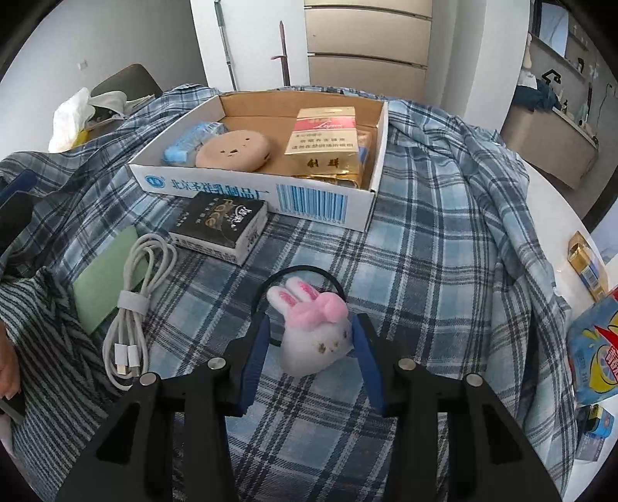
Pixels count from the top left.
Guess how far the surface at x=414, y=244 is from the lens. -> From where the picture was taken, the surface at x=414, y=244 is about 6.4 inches away.
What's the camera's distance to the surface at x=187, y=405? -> The surface at x=187, y=405 appears at a camera distance of 2.1 inches.
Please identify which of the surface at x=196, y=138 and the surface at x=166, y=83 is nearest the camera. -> Of the surface at x=196, y=138 and the surface at x=166, y=83, the shallower in depth is the surface at x=196, y=138.
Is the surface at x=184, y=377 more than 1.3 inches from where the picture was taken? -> Yes
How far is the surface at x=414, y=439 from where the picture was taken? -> By my estimate, the surface at x=414, y=439 is 1.7 inches from the camera.
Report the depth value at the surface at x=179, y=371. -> In this image, the depth of the surface at x=179, y=371 is roughly 4.7 inches.
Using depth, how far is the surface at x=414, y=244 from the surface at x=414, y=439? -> The Euclidean distance from the surface at x=414, y=244 to the surface at x=414, y=439 measures 5.6 inches.
